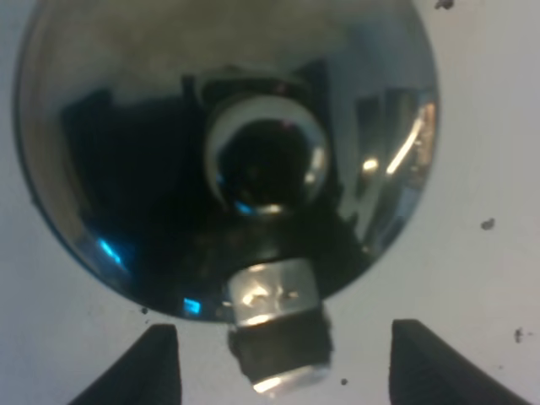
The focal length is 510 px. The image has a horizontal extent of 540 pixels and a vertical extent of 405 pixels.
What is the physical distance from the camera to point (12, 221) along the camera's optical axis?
0.193 meters

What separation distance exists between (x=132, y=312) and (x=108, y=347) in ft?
0.060

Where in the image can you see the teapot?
(127, 126)

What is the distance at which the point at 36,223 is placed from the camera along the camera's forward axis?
0.195 metres

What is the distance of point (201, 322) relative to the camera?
20.6 cm

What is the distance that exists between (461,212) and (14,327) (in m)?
0.187

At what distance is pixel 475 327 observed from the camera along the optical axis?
233 millimetres

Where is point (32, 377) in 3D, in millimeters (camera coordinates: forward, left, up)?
(212, 100, -70)

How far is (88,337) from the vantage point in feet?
0.689

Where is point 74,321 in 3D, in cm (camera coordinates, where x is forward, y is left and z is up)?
(20.7, 8.0, -4.6)

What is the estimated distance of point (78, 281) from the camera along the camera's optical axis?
203 millimetres

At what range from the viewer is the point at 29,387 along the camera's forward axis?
8.40 inches

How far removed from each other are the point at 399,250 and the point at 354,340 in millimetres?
45

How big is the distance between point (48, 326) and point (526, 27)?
0.219 m

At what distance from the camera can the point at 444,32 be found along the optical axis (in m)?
0.192
